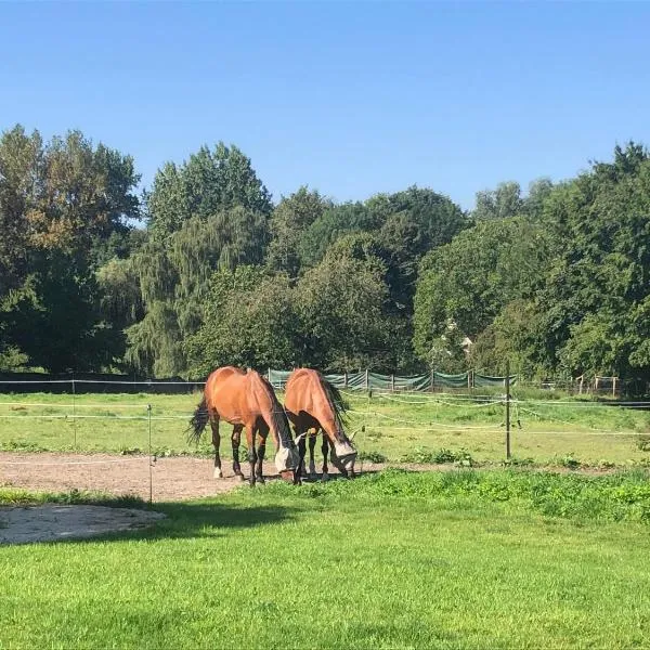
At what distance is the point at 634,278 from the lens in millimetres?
40656

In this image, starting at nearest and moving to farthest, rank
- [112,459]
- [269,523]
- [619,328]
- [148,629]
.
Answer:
[148,629] → [269,523] → [112,459] → [619,328]

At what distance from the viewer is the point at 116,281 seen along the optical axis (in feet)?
201

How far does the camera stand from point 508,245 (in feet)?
216

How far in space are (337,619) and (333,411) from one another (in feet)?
37.7

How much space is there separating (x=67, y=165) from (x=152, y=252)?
69.3ft

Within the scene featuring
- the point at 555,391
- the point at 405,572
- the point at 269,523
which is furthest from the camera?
the point at 555,391

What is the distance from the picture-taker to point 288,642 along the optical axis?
602 centimetres

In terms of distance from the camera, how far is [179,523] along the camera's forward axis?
11961 mm

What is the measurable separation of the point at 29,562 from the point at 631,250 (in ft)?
121

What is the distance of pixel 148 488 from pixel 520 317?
38.2 metres

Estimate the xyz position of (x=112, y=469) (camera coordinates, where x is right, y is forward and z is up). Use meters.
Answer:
(-4.43, 19.05, -3.01)

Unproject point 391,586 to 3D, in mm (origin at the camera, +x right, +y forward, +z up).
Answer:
(574, 7887, -2253)

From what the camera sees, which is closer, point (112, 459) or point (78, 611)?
point (78, 611)

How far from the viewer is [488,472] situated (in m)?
16.7

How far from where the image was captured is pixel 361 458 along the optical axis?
20.3 meters

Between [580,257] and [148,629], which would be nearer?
[148,629]

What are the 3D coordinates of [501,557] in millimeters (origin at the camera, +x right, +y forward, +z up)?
(1896, 9867, -2503)

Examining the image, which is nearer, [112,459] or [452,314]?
[112,459]

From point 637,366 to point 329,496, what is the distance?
92.6 ft

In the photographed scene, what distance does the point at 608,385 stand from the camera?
52156mm

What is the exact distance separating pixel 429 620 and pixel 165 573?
2.75 meters

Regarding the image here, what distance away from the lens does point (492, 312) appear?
64.9 meters
